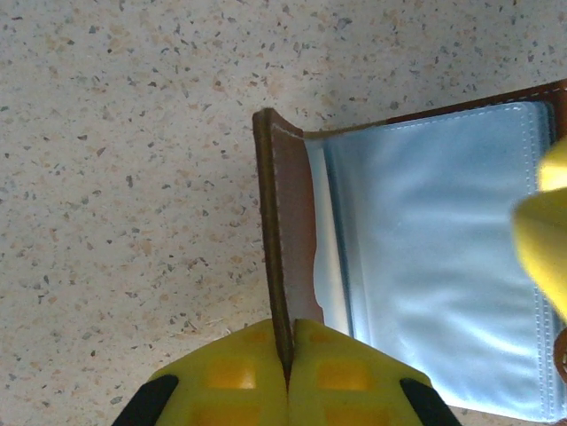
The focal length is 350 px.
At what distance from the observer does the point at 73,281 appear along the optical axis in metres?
0.12

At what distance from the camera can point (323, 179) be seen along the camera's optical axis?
128 mm

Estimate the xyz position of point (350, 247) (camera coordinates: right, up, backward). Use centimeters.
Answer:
(2.5, -1.3, -12.8)

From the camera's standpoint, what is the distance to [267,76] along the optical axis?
0.420ft

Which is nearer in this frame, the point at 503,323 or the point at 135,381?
the point at 503,323

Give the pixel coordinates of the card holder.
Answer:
(289, 204)

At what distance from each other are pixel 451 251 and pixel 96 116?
0.429ft

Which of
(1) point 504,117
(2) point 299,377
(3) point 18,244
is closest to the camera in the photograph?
(2) point 299,377

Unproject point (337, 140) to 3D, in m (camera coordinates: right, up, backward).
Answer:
(0.020, 0.026, -0.126)

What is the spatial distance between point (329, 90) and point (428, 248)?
0.07 m

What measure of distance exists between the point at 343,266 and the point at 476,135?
0.204 ft

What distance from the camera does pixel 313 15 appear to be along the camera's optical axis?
0.13 m

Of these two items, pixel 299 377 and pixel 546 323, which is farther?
pixel 546 323

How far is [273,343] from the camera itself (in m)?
0.08

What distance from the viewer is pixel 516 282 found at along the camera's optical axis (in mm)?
105

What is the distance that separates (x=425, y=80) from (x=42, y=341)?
17.6cm

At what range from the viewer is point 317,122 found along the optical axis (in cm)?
13.2

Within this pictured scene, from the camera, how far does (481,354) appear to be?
0.11 m
